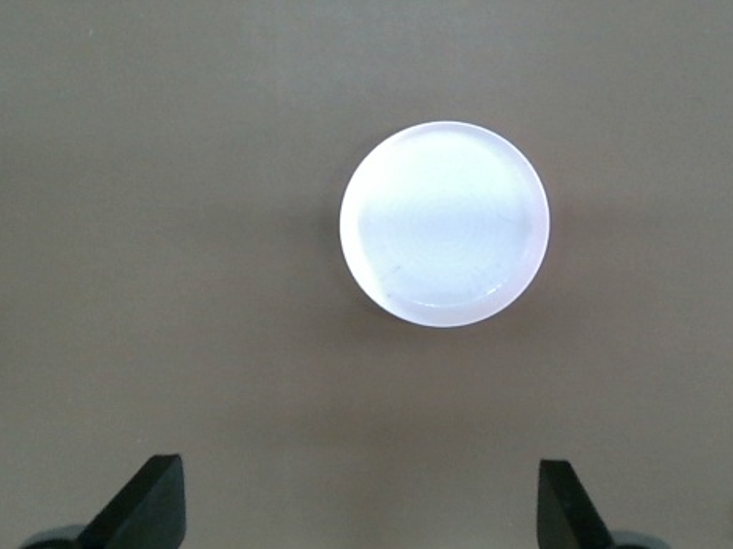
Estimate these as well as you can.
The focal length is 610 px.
the spot at column 240, row 55 observed depth:
20.6 inches
the spot at column 640, row 468 observed depth:
23.3 inches
the spot at column 574, row 384 observed depth:
22.7 inches
the spot at column 439, row 97 observed depth:
20.4 inches
the spot at column 476, row 303 observed depth:
22.0 inches
